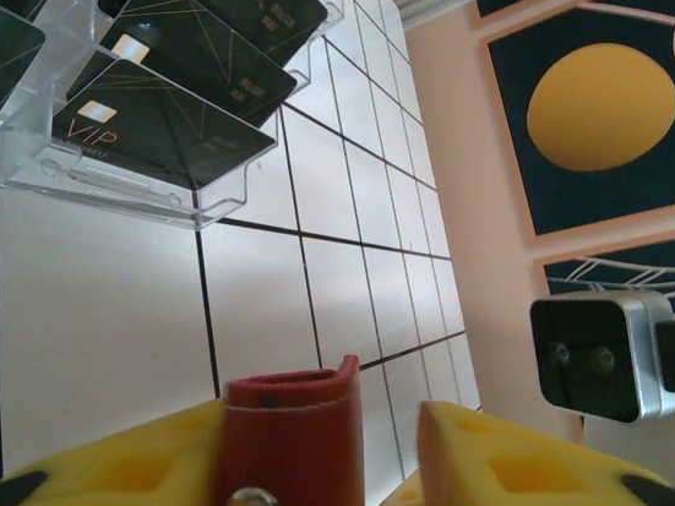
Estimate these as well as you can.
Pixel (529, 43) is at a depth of 0.710 m.
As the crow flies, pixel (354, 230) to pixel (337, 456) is 0.345 m.
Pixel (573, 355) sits 0.170 m from the camera.
